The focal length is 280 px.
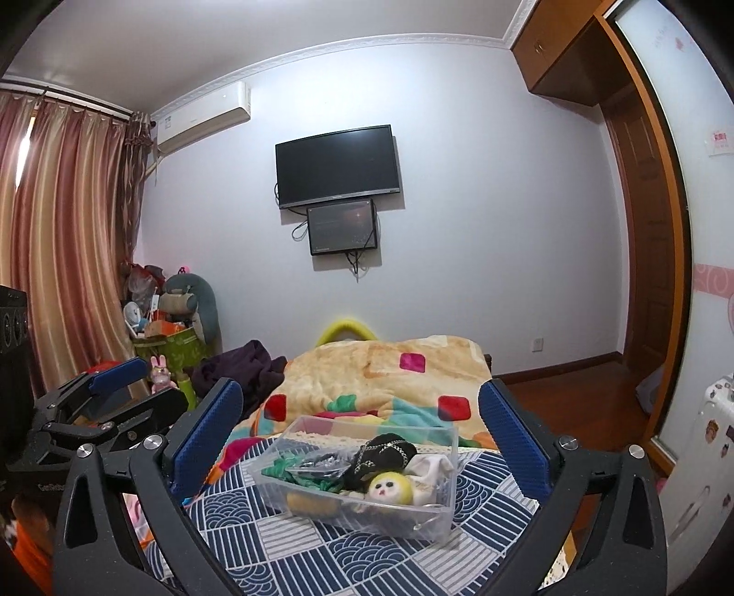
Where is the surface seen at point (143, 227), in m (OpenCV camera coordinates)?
(-1.778, -0.641, 1.782)

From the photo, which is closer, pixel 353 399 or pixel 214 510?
pixel 214 510

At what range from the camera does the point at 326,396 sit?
798 millimetres

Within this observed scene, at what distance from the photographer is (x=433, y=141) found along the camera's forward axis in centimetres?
146.6

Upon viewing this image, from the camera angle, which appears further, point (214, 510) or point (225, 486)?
point (225, 486)

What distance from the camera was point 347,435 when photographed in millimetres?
476

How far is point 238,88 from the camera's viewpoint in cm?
139.7

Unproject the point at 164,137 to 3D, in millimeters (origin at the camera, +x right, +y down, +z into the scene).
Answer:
(-1497, -1295, 1512)

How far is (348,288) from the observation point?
1688 mm

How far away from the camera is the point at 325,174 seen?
1.514 m

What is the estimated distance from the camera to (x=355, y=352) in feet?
3.152

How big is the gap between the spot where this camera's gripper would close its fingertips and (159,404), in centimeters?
10.4

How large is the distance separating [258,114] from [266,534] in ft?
7.032

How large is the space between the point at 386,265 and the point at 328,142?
82.2 centimetres

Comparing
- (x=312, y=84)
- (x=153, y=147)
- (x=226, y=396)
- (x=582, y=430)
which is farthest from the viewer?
(x=153, y=147)

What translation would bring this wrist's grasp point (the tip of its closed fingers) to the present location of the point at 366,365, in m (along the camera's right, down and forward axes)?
(0.023, 0.157, 0.765)

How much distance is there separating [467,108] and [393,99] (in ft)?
1.566

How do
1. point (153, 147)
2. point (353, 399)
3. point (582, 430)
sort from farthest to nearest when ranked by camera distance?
1. point (153, 147)
2. point (582, 430)
3. point (353, 399)

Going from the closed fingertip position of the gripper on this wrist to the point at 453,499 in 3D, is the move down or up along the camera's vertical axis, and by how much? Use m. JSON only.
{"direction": "down", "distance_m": 0.162}

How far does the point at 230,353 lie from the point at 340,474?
839 mm

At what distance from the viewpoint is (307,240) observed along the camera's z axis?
166.3 cm

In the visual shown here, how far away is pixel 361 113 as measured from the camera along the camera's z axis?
1483mm

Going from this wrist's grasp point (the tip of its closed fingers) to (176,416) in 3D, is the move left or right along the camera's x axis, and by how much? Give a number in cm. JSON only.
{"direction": "left", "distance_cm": 9.5}

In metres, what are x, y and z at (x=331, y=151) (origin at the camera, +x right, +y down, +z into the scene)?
(-0.157, -0.899, 1.483)

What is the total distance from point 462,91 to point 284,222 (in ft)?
4.817

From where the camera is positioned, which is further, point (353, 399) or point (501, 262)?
point (501, 262)

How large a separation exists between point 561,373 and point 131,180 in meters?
3.526
